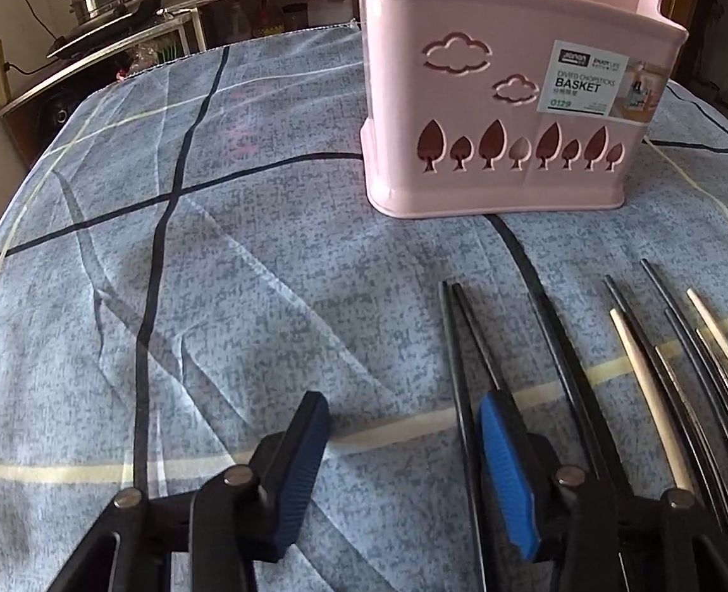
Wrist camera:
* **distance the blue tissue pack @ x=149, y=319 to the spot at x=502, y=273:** no blue tissue pack in this image
* **can see the blue checked cloth:** yes
* **distance from camera to the spot at x=711, y=302:** 134 millimetres
* **depth reading for the spot at x=534, y=204:** 175 millimetres
